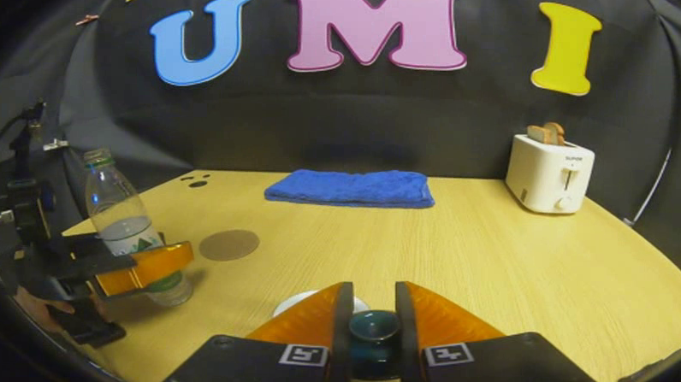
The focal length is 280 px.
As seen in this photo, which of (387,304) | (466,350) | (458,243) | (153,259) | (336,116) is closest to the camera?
(466,350)

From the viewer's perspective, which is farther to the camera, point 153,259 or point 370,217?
point 370,217

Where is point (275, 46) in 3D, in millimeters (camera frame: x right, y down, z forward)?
(-169, -396, 567)

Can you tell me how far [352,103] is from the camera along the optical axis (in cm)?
61.8

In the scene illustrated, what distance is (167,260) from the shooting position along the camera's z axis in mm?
240

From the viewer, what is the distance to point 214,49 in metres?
0.589

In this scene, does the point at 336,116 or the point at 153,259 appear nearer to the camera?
the point at 153,259

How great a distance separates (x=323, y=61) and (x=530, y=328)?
2.205 ft

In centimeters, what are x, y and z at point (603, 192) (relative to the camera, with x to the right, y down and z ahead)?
(80.5, 1.2, 54.7)

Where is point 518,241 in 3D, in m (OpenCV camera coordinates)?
(0.279, 0.094, 0.357)

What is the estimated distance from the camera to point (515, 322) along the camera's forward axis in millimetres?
207

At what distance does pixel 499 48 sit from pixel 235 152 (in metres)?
0.766

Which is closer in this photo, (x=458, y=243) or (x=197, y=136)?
(x=458, y=243)

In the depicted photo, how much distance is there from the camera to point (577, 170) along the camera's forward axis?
0.352 m

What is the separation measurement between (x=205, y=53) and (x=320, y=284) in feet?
2.350

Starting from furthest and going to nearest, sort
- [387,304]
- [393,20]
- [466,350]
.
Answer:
1. [393,20]
2. [387,304]
3. [466,350]

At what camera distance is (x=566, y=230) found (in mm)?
361

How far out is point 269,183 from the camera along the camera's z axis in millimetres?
691

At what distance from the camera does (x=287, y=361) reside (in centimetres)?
6.8

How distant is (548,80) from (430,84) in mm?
309

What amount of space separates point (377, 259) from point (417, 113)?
0.415 metres

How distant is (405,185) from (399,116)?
19.1 cm

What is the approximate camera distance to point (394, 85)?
57.4 centimetres
